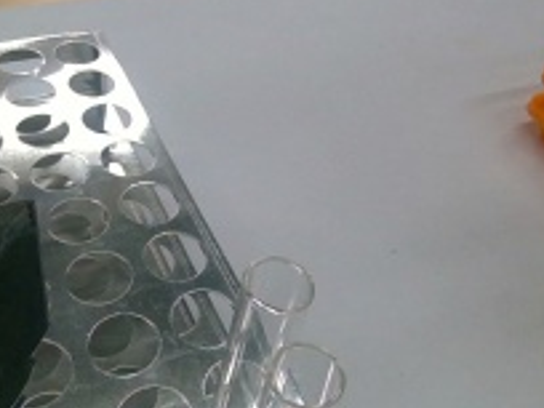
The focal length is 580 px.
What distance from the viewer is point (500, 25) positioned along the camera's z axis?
0.482 m

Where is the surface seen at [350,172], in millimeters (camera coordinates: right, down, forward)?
(43, -18, 328)

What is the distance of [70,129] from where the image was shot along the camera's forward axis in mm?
208

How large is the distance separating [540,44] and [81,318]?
0.437 metres

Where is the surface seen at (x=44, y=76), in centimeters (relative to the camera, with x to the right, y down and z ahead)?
(-9.1, -5.1, 22.7)

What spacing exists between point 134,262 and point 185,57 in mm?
243

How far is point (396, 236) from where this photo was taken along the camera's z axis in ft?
0.977

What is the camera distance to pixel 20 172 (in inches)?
7.43

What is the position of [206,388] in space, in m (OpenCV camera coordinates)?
(-0.017, 0.047, 0.147)

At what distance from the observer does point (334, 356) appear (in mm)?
244

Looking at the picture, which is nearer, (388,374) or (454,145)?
(388,374)

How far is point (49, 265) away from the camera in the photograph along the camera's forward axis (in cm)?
16.5

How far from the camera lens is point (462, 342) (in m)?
0.258

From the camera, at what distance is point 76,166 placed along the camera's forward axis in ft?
0.638

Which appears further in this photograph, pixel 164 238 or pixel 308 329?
pixel 308 329

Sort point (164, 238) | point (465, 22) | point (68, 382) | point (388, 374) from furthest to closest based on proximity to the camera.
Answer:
point (465, 22), point (388, 374), point (164, 238), point (68, 382)

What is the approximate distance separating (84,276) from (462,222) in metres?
0.215

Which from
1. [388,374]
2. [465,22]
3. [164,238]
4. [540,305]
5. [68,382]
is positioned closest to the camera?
[68,382]

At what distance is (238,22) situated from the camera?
0.424 m

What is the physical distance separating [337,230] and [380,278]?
0.110 ft

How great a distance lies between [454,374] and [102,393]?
16.1 cm

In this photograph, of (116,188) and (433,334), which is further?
(433,334)

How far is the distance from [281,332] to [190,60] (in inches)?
8.28
